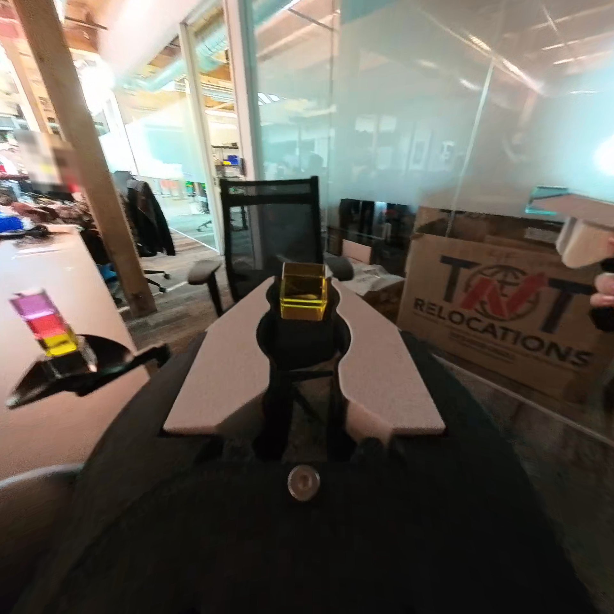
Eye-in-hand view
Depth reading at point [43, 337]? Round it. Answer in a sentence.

Point [43, 337] sits 29 cm from the camera.

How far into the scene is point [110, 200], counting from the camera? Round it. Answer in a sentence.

From the viewpoint of this photo, point [110, 200] is 182 cm away.

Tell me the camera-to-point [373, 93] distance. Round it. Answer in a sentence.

Point [373, 93] has a depth from the camera of 149 cm.

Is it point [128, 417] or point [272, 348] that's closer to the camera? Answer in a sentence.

Between point [128, 417] and point [272, 348], the one more in the foreground is point [128, 417].

